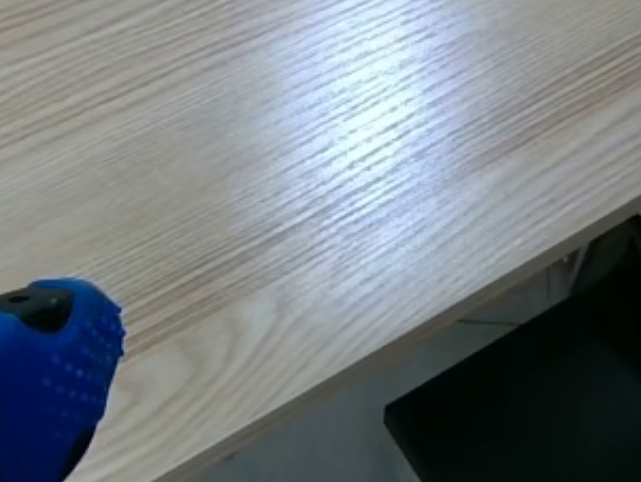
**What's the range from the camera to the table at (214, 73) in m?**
The depth is 0.31 meters.

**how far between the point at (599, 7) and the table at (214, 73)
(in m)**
Best guess: 0.15 meters.

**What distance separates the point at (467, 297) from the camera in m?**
Approximately 0.26 meters.

